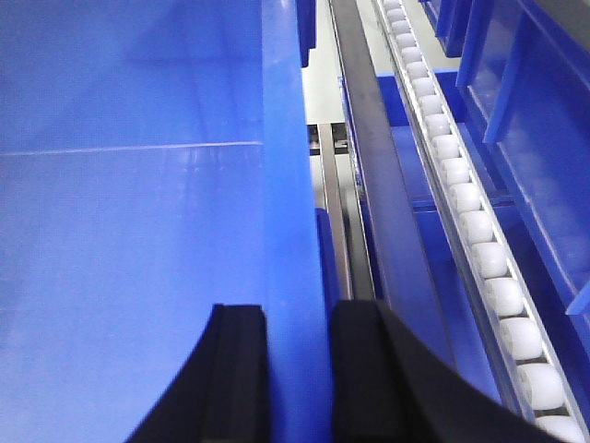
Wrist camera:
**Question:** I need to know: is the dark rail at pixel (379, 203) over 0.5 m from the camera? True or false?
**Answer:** False

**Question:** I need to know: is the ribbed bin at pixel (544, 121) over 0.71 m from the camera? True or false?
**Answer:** False

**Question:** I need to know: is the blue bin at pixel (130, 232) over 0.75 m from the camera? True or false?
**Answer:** False

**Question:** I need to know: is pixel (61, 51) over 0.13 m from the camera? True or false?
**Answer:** True

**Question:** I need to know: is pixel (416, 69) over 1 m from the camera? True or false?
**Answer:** False

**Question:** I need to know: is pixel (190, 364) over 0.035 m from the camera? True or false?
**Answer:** True

